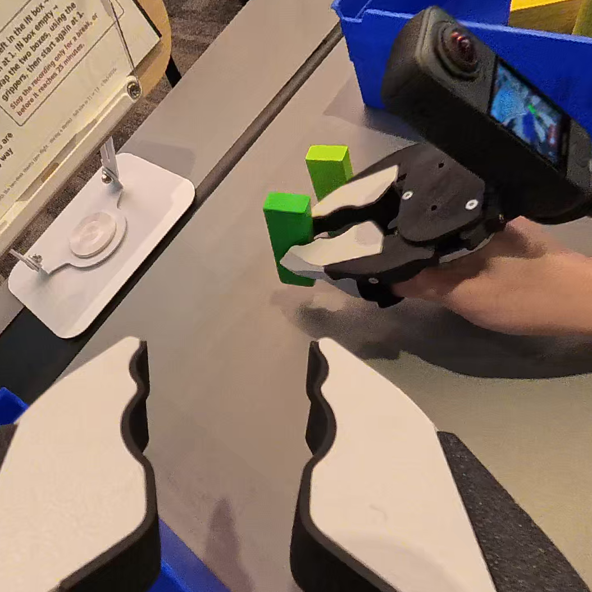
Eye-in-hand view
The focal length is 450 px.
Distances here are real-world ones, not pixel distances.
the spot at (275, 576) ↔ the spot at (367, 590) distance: 285 mm.
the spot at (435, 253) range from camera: 266 mm.
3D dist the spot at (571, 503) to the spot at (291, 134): 418 mm.
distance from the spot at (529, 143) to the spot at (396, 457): 189 mm.
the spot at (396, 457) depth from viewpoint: 85 mm.
